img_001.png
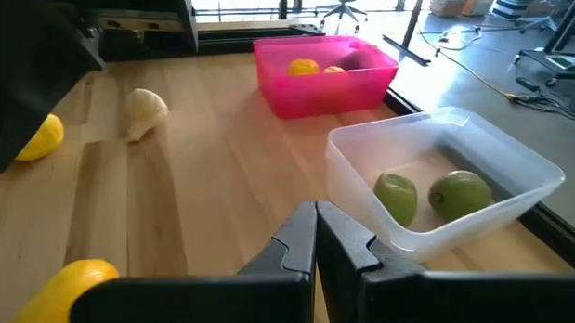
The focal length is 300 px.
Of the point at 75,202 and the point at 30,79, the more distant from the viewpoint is the point at 75,202.
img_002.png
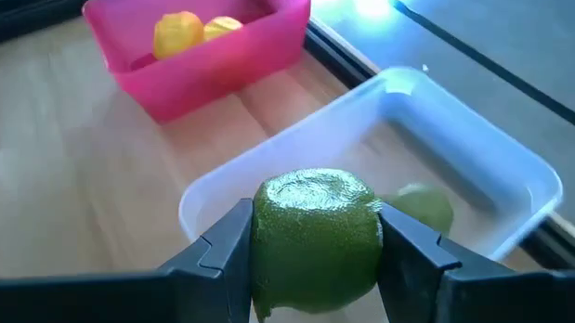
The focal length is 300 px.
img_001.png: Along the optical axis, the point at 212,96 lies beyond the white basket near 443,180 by 15.6 centimeters.
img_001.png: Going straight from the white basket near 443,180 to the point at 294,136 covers 17.7 centimeters.
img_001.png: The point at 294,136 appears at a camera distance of 38.1 centimeters.
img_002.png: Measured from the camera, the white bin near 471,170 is 20.9 centimeters away.
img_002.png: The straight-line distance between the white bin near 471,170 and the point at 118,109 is 31.3 centimeters.
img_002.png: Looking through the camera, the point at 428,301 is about 6.7 centimeters away.
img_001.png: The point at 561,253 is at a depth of 27.3 centimeters.
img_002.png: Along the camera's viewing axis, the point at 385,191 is 23.3 centimeters out.
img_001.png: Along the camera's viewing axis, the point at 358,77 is 39.6 centimeters out.
